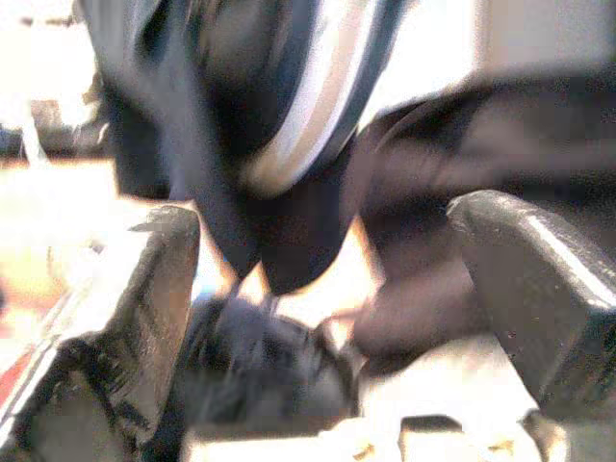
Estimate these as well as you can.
which nearer the surface at (471, 262) vs the surface at (346, 80)	The surface at (471, 262)
the surface at (166, 244) z distance from camera	70 millimeters
range to the surface at (163, 358)	72 millimeters
the surface at (75, 346) depth value	54 millimeters
the surface at (534, 21) depth estimate	164 millimeters
the surface at (543, 386) camera depth	69 millimeters
